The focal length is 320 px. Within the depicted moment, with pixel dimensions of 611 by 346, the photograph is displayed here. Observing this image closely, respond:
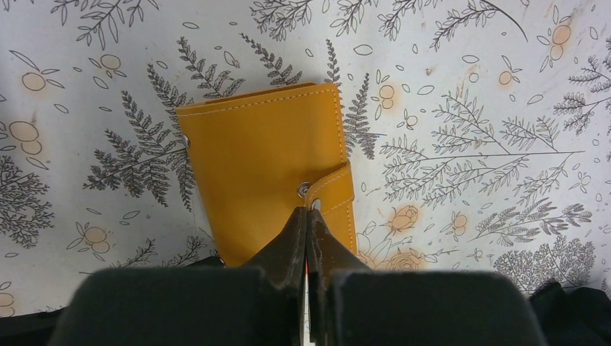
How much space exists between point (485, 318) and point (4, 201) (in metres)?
0.207

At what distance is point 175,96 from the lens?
0.511 ft

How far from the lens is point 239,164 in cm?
15.3

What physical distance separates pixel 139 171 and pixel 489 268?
0.828 ft

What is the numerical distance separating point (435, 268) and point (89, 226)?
223 millimetres

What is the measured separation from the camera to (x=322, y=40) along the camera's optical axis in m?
0.162

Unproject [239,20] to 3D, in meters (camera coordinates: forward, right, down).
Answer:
(0.151, -0.032, -0.073)

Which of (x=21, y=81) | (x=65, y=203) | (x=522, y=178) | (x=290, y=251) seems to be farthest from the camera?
(x=522, y=178)

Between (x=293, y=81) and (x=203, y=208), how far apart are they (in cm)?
8.5

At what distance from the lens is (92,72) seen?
0.145 m

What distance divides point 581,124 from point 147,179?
0.923 feet

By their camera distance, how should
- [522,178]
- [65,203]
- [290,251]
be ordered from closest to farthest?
1. [290,251]
2. [65,203]
3. [522,178]

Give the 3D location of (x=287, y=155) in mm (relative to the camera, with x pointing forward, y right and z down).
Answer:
(156, -9, -9)

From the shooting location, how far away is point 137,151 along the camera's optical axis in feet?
0.525

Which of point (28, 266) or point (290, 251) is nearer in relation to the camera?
point (290, 251)

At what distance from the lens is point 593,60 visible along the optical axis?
20.0 centimetres

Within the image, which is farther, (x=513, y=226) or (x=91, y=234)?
(x=513, y=226)

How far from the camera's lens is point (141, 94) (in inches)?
6.00

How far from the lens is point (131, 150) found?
0.523 feet

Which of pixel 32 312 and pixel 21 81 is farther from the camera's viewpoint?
pixel 32 312

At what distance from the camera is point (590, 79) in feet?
0.668

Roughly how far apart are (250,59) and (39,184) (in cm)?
12.1

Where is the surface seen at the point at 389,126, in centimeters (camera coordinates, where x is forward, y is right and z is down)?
(18.5, 4.9, -2.7)
